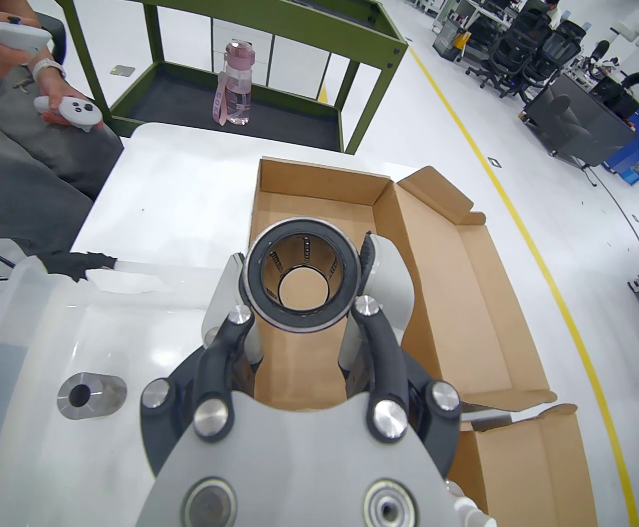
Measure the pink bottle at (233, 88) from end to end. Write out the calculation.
Real span ~ 21.8 cm
Endpoints: (230, 121), (238, 40)
Span in pixels = sqrt((238 - 230)**2 + (121 - 40)**2) = 81 px
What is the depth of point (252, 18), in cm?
40.4
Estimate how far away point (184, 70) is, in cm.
76.7
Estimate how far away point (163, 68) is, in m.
0.761
